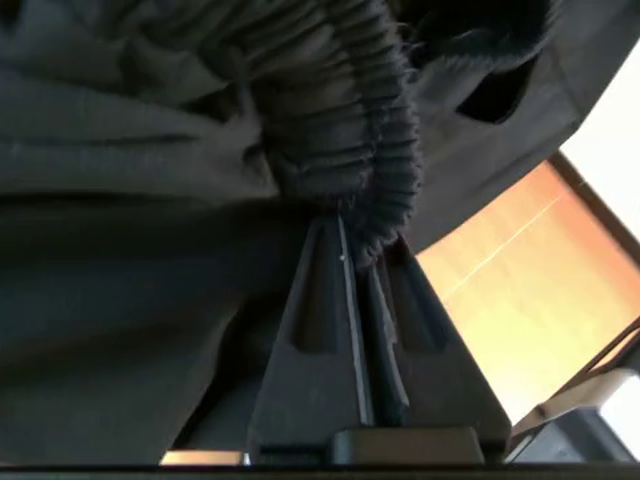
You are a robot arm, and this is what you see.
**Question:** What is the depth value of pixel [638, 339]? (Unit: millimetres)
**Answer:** roughly 407 millimetres

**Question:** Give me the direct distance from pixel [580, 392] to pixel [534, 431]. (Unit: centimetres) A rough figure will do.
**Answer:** roughly 6 centimetres

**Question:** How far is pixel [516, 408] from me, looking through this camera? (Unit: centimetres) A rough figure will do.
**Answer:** roughly 128 centimetres

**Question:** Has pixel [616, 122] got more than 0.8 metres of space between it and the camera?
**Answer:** yes

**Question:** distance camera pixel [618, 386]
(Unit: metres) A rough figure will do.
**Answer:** roughly 0.39 metres

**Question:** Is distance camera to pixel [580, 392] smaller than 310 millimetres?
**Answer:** no

